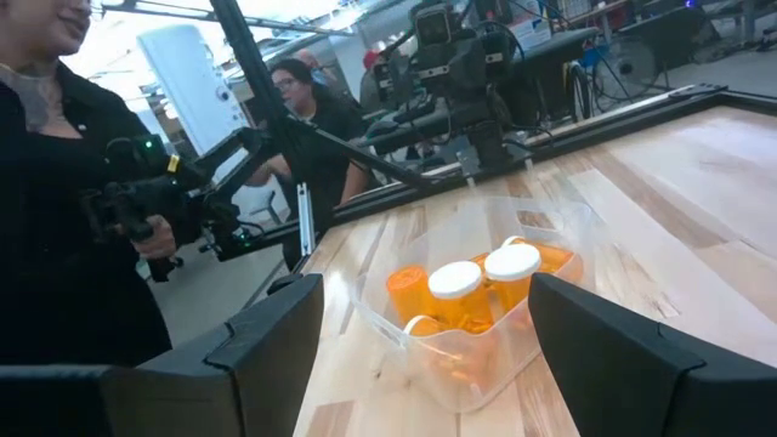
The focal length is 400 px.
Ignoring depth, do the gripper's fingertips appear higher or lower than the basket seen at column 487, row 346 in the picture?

Higher.

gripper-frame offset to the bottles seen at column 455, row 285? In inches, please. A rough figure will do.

Right: 2in / down: 4in / forward: 7in.

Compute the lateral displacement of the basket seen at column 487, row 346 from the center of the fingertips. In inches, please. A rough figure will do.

Right: 2in.

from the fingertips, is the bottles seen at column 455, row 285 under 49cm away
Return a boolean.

True

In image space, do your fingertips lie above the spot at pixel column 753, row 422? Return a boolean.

True.

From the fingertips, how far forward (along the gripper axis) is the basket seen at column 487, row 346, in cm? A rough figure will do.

About 14cm.

